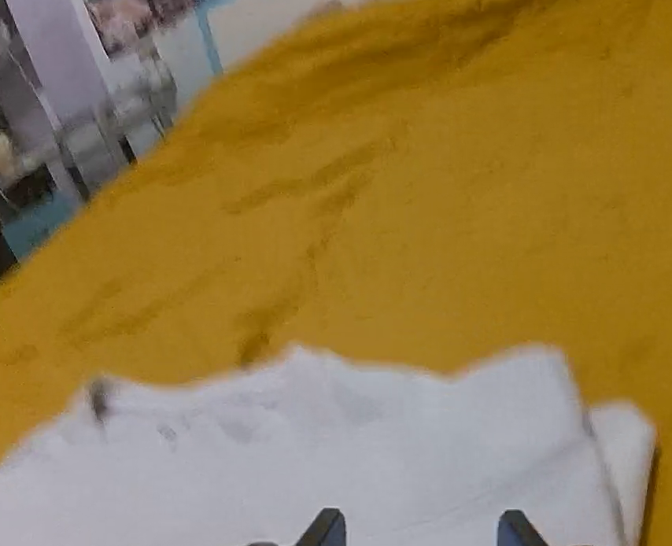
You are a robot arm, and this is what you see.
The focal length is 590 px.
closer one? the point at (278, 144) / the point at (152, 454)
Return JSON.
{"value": "point at (152, 454)"}

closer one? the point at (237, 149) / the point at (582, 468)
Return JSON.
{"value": "point at (582, 468)"}

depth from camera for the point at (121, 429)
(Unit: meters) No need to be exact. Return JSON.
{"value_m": 0.38}

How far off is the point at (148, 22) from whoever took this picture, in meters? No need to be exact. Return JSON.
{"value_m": 2.00}

